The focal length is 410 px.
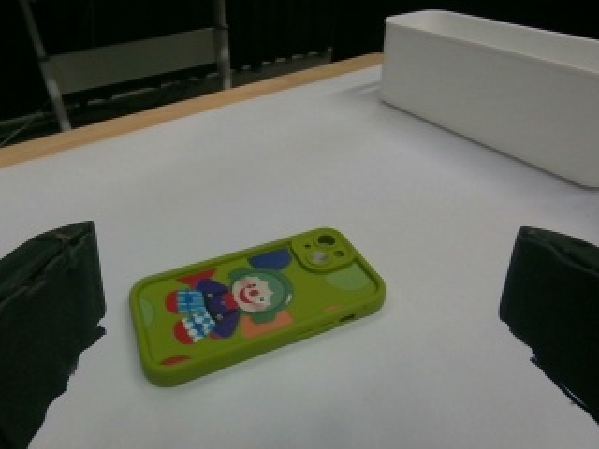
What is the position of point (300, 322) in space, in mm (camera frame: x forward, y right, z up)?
(232, 0, -56)

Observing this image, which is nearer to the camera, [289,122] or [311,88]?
[289,122]

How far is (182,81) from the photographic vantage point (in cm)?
225.1

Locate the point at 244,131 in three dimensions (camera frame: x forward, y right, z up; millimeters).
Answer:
(449, -62, 103)

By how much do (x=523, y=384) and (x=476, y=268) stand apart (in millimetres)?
87

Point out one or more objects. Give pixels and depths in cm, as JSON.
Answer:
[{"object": "white bin", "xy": [523, 92], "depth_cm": 38.0}, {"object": "phone", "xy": [257, 304], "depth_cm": 24.1}]

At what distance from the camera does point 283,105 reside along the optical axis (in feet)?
1.670

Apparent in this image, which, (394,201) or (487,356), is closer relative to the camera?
(487,356)

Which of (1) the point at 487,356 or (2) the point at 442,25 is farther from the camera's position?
(2) the point at 442,25

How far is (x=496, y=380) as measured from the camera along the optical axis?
0.224 m

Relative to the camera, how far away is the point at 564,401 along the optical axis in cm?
21.8

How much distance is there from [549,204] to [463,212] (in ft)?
0.249

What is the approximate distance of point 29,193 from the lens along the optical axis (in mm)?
341

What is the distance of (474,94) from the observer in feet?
1.366

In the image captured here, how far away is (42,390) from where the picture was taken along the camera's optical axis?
0.065 metres

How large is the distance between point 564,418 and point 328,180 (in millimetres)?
236

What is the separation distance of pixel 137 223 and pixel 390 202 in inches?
8.19

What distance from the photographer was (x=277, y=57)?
262.6 centimetres
